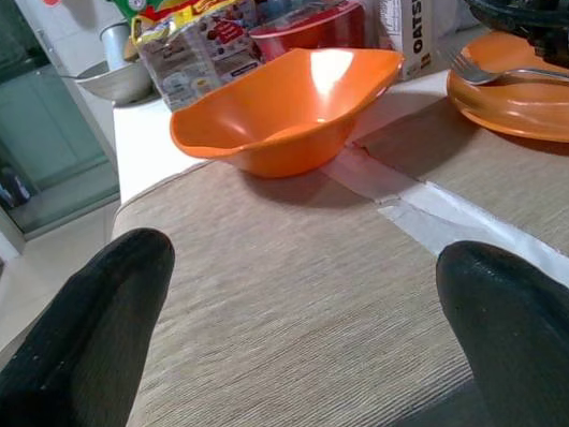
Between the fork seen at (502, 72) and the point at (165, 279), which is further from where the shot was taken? the fork seen at (502, 72)
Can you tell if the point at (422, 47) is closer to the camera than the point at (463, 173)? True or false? false
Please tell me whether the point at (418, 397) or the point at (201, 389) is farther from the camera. the point at (201, 389)
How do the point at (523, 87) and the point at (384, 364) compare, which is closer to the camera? the point at (384, 364)
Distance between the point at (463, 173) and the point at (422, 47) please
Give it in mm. 220 mm
